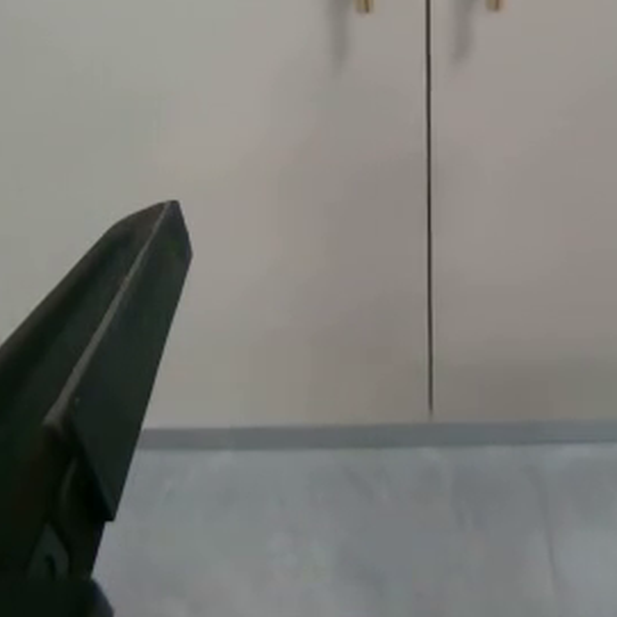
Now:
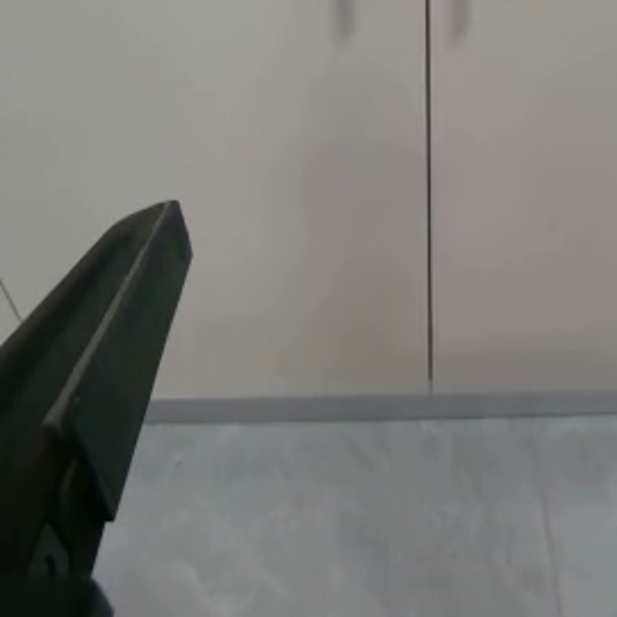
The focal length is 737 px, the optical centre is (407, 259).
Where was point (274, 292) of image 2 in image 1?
[267, 320]
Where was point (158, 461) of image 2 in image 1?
[148, 488]
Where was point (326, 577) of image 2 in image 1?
[322, 613]
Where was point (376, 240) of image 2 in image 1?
[374, 267]
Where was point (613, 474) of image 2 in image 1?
out of view
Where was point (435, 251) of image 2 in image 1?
[436, 279]
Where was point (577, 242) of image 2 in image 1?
[585, 270]
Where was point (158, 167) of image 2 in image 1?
[144, 193]
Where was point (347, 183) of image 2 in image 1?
[343, 209]
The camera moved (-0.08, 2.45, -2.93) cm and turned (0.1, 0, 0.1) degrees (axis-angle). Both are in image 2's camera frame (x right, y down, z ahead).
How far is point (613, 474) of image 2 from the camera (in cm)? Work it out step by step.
In image 1: out of view, so can't triangulate
Depth by eye ≈ 79.0 cm
